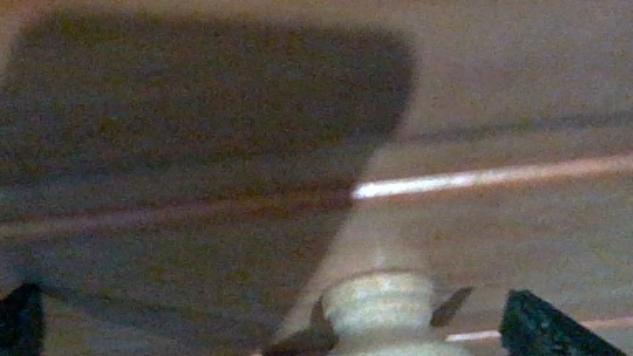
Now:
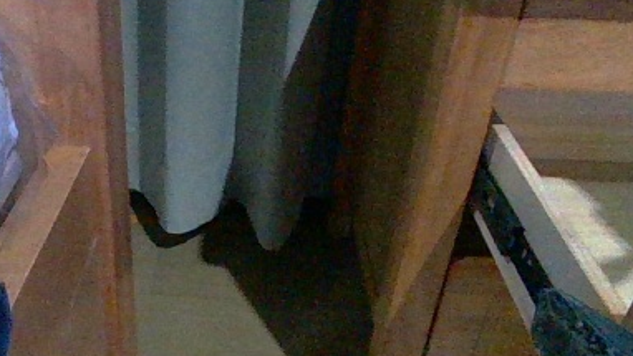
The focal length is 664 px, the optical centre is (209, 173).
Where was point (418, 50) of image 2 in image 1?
out of view
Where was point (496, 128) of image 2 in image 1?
out of view
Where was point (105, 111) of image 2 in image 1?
out of view
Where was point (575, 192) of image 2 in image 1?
out of view
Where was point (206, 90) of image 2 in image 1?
out of view
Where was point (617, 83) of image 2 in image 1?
out of view
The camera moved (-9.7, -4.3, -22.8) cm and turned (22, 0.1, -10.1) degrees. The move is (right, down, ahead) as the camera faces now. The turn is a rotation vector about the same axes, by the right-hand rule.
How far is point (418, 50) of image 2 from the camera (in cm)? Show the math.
In image 1: out of view, so can't triangulate
Estimated depth ≈ 51.1 cm
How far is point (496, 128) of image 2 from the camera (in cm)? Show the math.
In image 1: out of view, so can't triangulate
Estimated depth ≈ 44.1 cm
